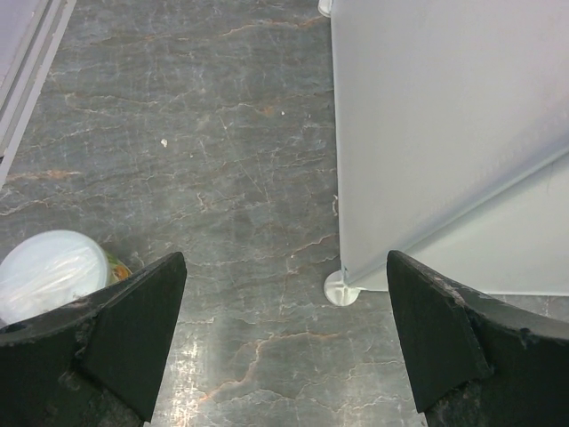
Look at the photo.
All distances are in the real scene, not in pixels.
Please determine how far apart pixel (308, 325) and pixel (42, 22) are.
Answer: 0.496 meters
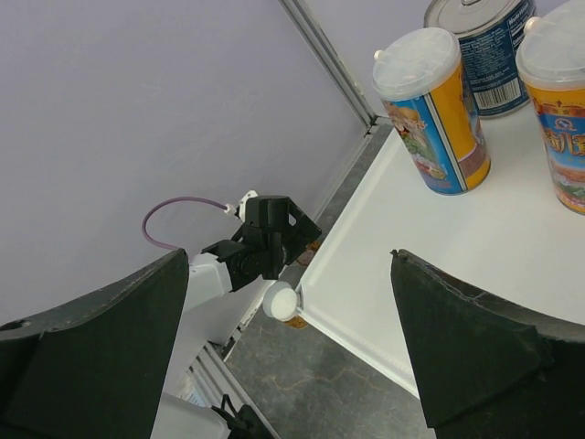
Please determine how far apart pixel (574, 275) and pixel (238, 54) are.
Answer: 0.682 meters
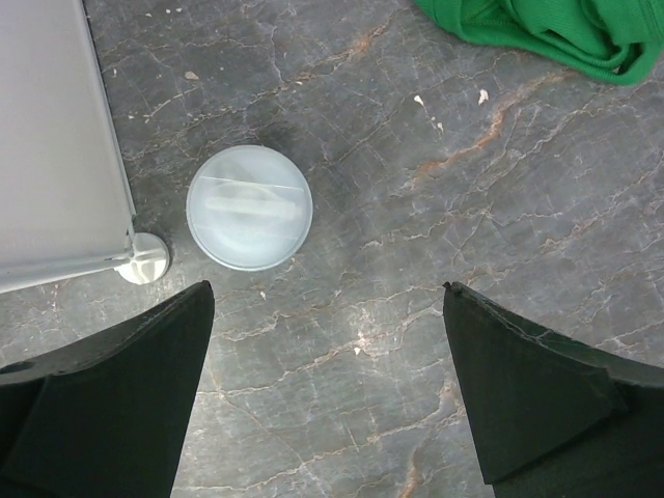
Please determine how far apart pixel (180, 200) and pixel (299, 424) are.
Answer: 0.183 meters
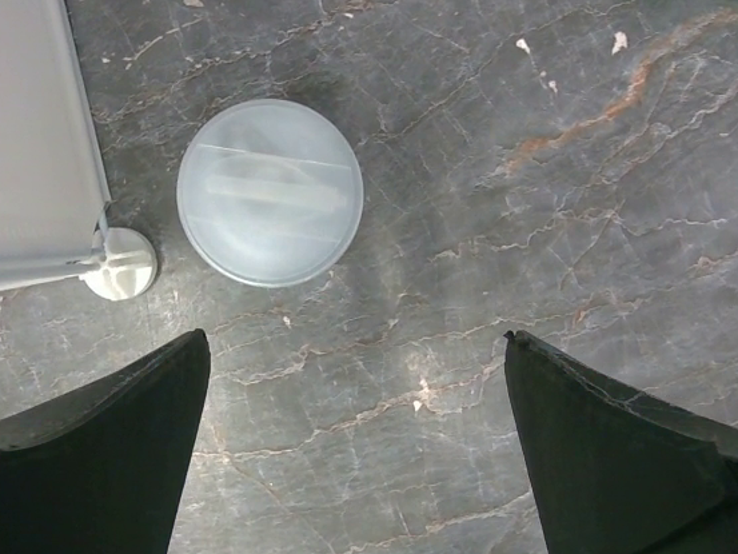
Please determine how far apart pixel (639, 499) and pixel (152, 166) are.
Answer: 0.248 meters
